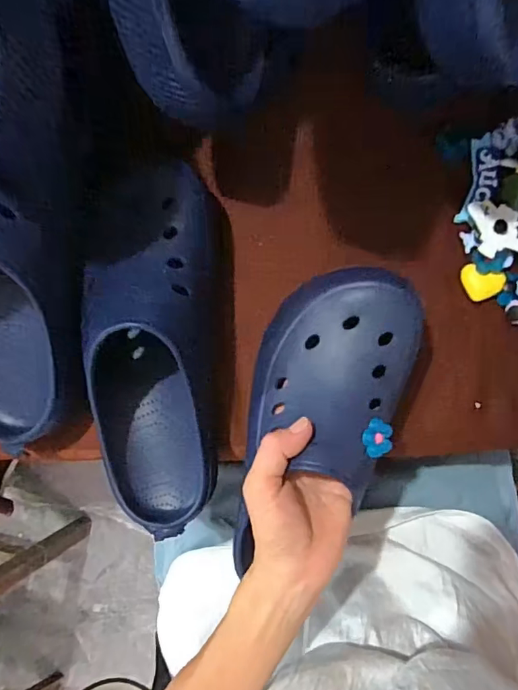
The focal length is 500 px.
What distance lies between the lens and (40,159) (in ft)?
1.162

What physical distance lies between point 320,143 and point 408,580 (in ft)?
1.235

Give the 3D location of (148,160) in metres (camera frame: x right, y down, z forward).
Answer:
(-0.076, -0.125, 0.402)

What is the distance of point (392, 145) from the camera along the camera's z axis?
16.39 inches

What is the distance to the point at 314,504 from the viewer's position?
0.320 m

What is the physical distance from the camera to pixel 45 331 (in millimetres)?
362

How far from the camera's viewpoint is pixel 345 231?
425 millimetres

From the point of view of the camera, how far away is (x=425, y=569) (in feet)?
1.407

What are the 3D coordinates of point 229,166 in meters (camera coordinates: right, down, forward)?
(-0.020, -0.130, 0.426)

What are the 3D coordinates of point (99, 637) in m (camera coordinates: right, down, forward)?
(-0.360, 0.659, 1.047)

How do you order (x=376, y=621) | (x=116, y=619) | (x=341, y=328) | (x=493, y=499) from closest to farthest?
(x=341, y=328), (x=376, y=621), (x=493, y=499), (x=116, y=619)

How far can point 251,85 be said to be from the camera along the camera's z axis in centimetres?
37.4

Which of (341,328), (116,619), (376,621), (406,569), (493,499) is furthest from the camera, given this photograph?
(116,619)

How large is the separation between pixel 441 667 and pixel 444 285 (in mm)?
288

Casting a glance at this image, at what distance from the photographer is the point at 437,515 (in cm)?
46.2

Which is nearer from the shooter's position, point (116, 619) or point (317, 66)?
point (317, 66)

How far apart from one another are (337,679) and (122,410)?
255 mm

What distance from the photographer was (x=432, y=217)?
412 mm

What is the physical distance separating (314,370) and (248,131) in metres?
0.196

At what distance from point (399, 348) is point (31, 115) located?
26.3 cm

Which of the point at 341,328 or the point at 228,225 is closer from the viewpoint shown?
the point at 341,328

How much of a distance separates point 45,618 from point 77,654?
0.111 m

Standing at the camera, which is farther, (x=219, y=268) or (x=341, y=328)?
(x=219, y=268)
